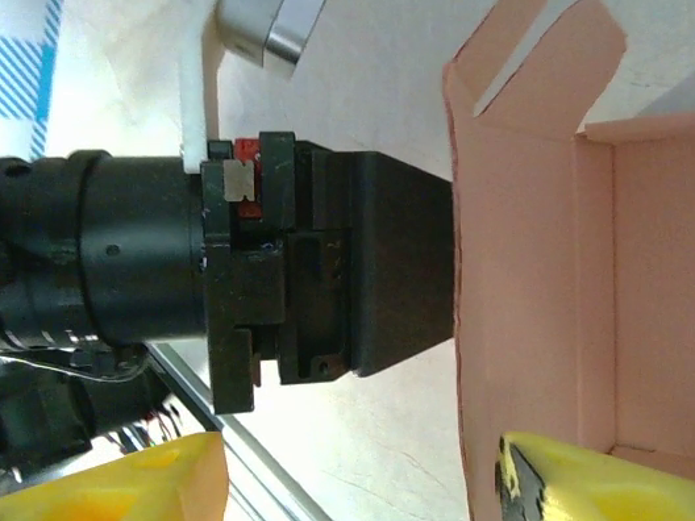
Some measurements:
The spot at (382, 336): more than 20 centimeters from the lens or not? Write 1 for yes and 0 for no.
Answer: 0
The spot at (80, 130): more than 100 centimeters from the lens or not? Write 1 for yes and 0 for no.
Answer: 0
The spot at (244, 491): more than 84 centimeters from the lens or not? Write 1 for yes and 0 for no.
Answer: 0
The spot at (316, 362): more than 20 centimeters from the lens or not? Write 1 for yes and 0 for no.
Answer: 0
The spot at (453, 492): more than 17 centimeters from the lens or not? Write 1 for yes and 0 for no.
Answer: 1
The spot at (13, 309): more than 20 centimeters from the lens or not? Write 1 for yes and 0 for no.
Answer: 0
